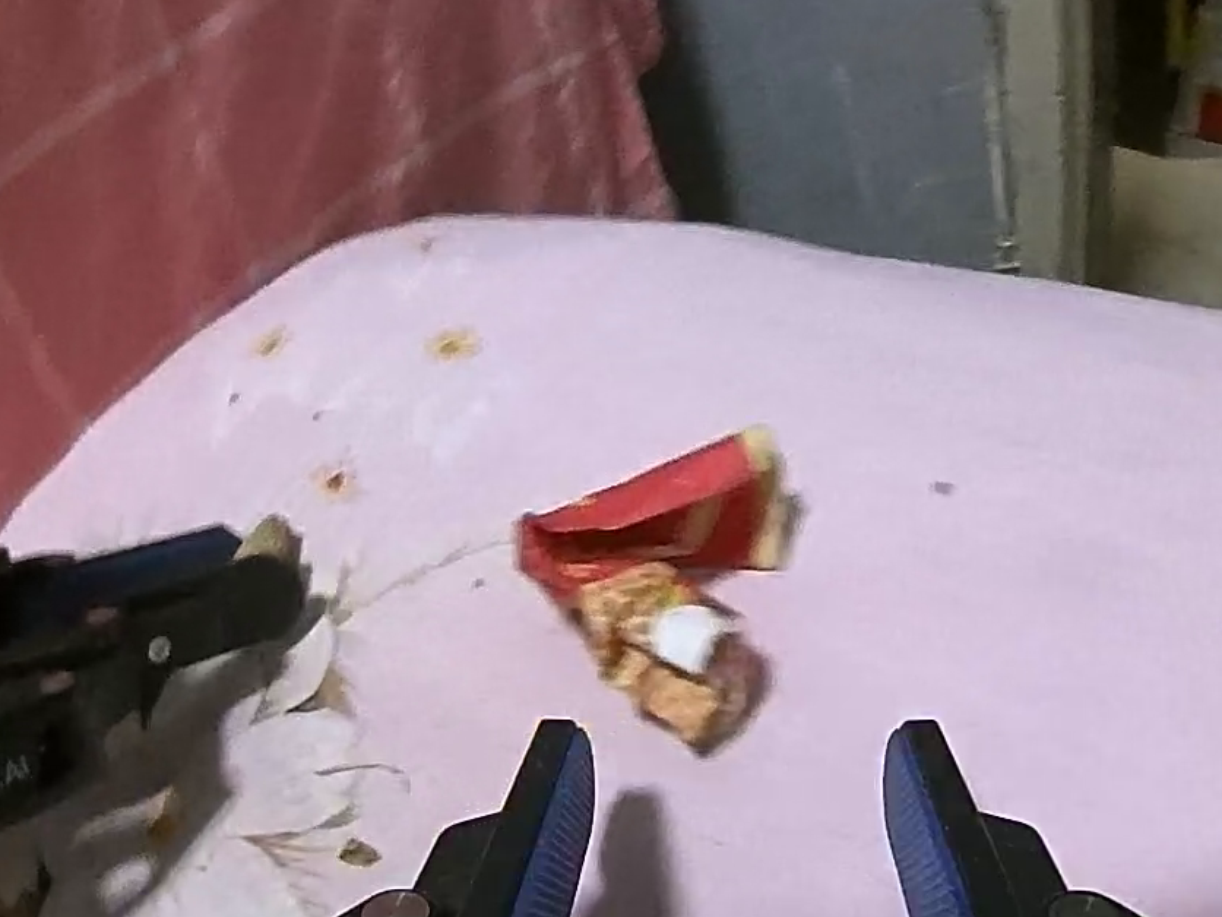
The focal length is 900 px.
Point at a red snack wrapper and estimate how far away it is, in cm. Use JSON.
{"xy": [714, 511], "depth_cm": 15.8}
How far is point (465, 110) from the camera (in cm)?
40.8
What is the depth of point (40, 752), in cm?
10.5
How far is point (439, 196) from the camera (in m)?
0.416
